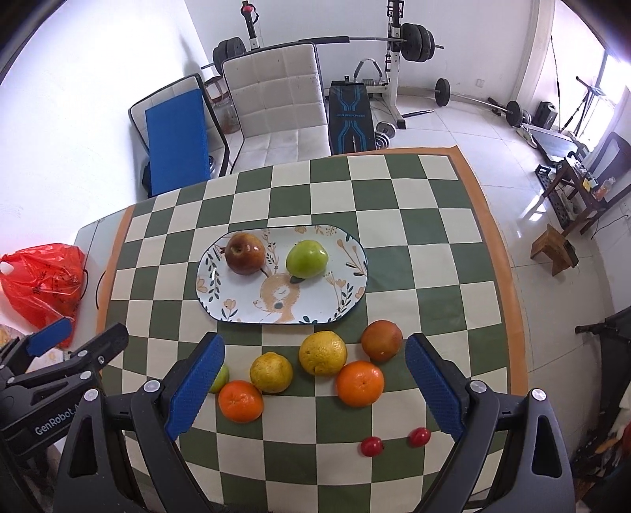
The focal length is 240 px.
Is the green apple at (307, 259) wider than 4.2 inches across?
no

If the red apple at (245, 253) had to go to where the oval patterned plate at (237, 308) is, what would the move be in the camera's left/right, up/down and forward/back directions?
left by 0.8 inches, down by 3.3 inches and forward by 0.9 inches

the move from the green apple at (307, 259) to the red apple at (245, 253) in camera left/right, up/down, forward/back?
left by 3.5 inches, up by 0.4 inches and forward by 0.2 inches

